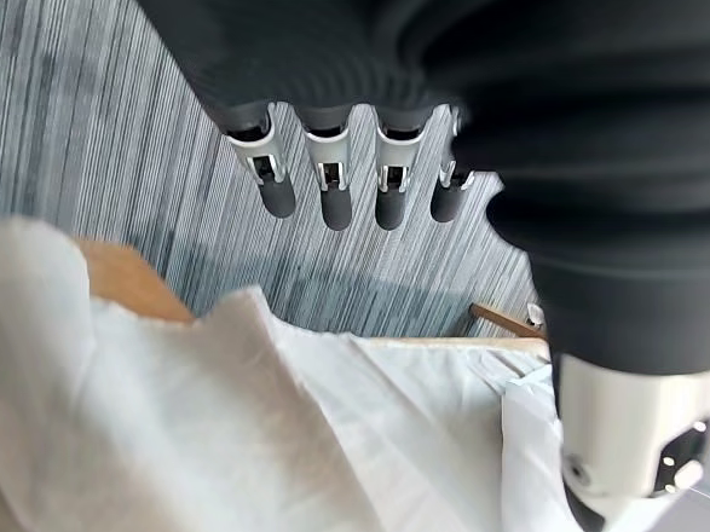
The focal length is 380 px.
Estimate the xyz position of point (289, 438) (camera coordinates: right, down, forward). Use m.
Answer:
(-0.051, 0.135, 0.289)

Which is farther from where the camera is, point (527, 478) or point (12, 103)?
point (12, 103)

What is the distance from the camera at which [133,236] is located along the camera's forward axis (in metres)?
0.565

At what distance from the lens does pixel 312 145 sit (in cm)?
14.3

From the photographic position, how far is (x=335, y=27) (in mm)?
64

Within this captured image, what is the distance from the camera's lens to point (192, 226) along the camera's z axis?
61.3cm

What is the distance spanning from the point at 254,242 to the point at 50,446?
490mm

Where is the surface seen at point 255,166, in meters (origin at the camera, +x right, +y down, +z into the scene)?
(-0.036, -0.036, 0.141)

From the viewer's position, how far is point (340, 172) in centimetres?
15.7

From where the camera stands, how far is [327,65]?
72 millimetres

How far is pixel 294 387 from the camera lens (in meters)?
0.328

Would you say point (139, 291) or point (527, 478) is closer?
point (527, 478)

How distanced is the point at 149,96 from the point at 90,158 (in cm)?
11.3

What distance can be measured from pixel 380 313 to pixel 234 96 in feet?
2.911

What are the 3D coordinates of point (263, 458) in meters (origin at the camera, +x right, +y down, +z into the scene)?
(-0.066, 0.139, 0.266)

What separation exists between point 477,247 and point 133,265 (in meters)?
0.883

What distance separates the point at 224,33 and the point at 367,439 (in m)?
0.308

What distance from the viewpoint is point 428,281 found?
1026mm

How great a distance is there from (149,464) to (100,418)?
1.71 inches

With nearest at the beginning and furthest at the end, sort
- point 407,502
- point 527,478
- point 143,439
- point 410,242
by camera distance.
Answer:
point 143,439 < point 407,502 < point 527,478 < point 410,242

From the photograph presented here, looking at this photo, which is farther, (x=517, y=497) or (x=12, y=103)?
(x=12, y=103)

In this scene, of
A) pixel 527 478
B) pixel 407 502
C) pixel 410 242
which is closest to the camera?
pixel 407 502

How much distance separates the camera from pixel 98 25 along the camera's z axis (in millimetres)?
467
